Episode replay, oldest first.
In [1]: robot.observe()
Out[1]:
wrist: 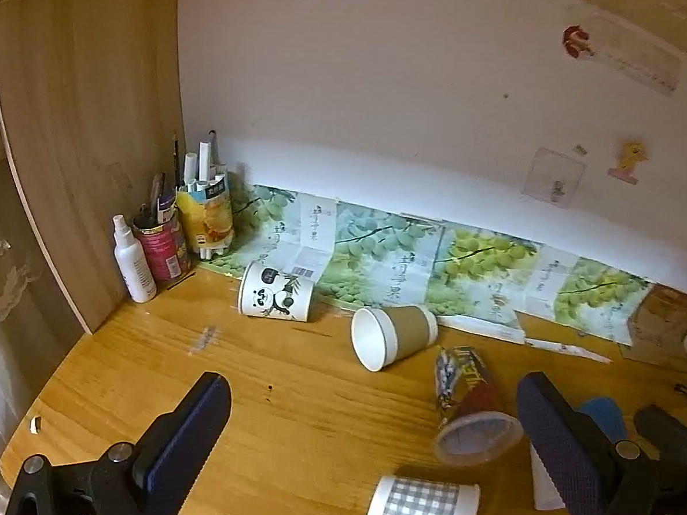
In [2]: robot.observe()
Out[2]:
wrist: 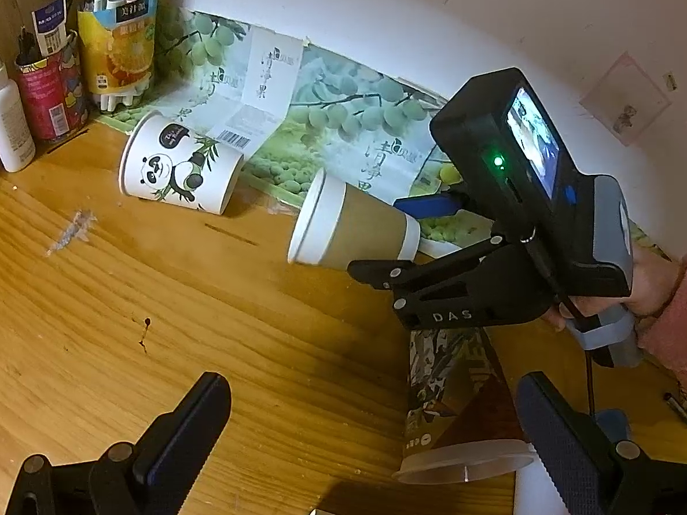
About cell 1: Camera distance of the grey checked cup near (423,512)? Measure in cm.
I'd say 23.4 cm.

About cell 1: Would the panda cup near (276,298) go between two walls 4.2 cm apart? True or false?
False

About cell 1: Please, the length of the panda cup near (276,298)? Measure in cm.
I'd guess 8.7 cm.

